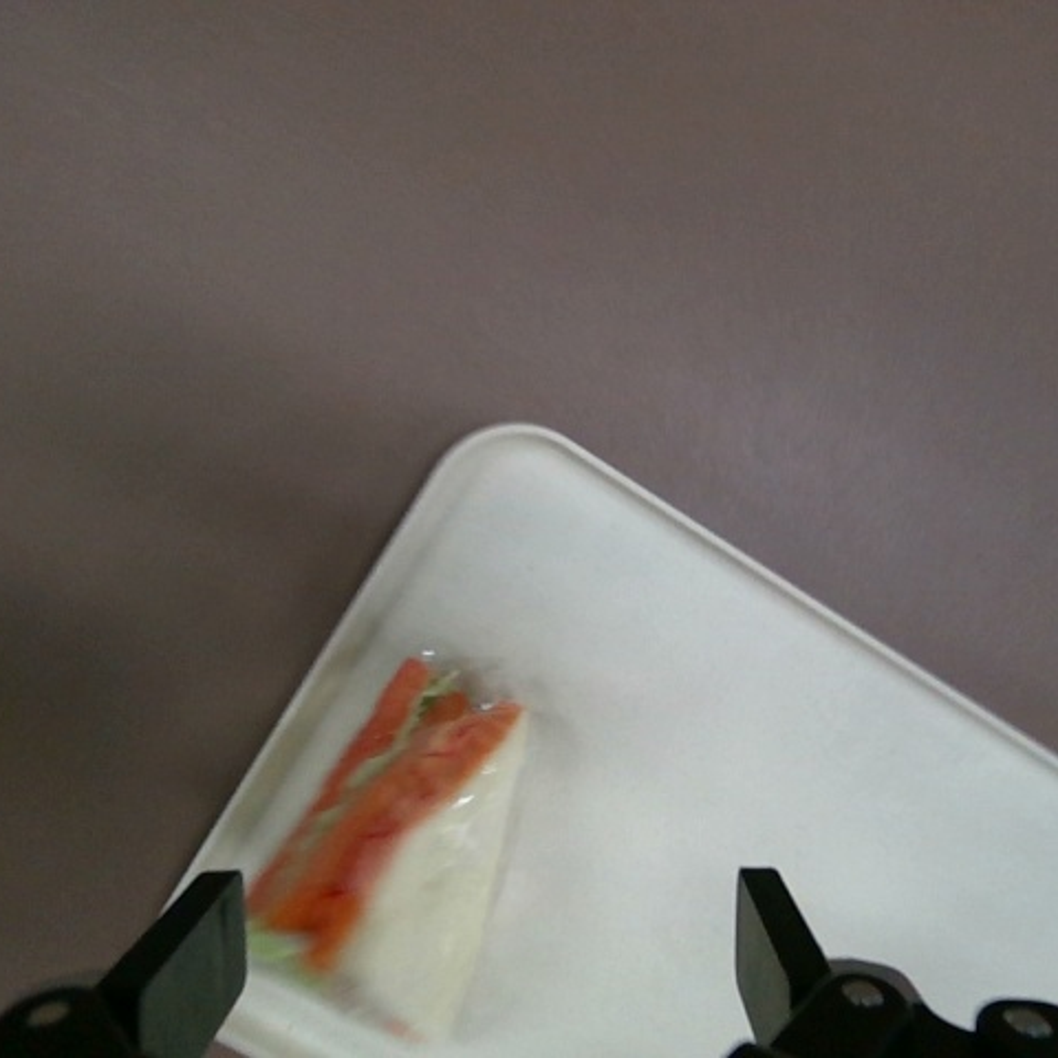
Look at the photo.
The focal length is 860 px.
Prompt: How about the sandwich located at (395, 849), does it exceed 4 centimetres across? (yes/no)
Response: Yes.

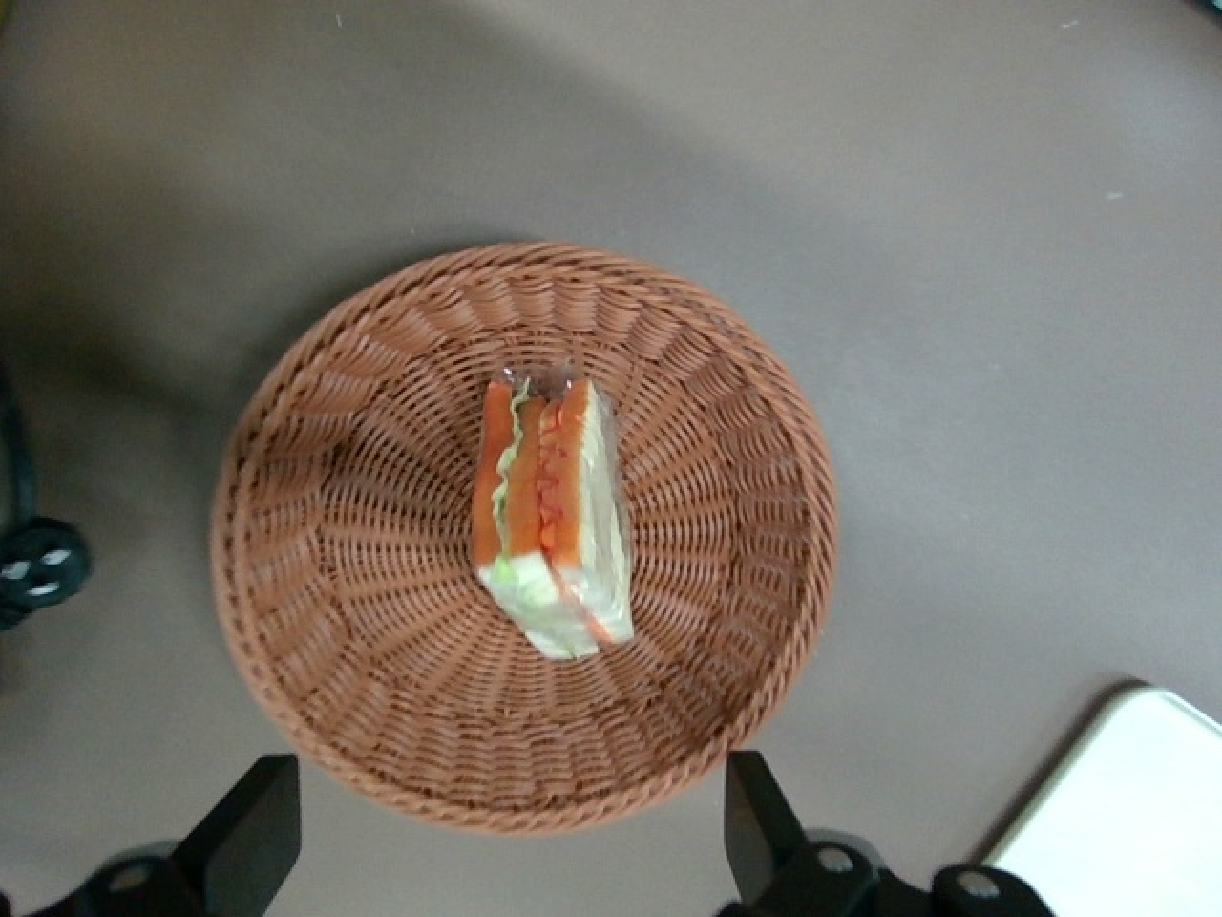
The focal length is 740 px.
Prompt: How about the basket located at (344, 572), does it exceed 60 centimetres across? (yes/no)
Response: No.

